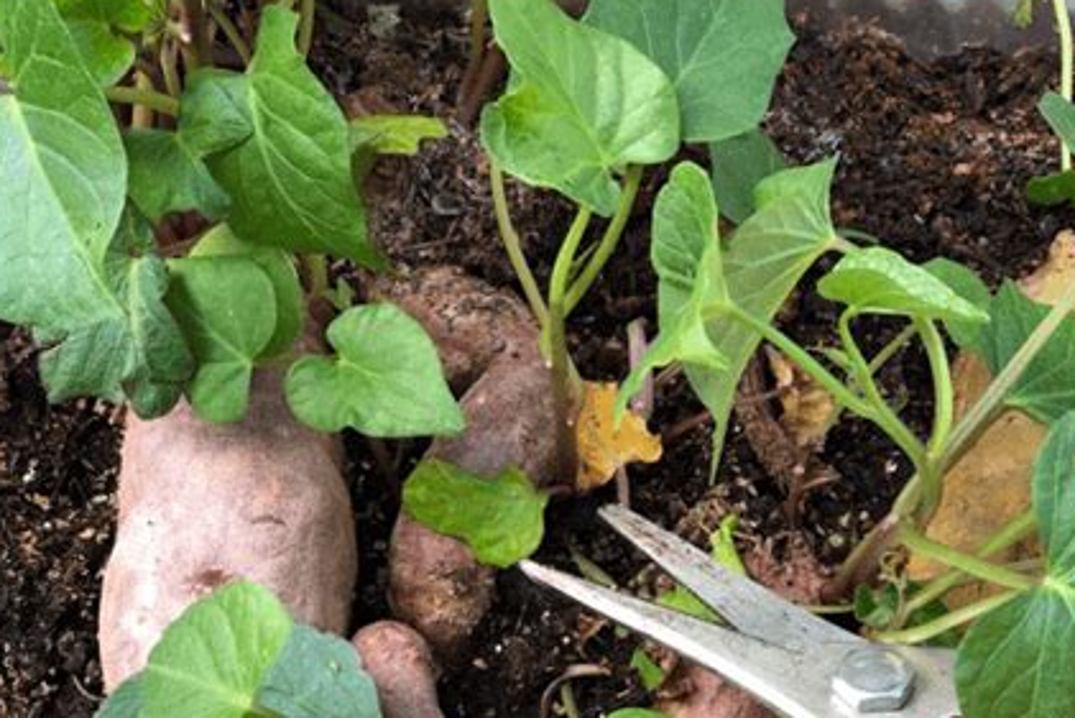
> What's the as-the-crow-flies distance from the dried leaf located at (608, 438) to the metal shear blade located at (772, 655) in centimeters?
10
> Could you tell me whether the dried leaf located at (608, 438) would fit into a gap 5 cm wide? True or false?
True.
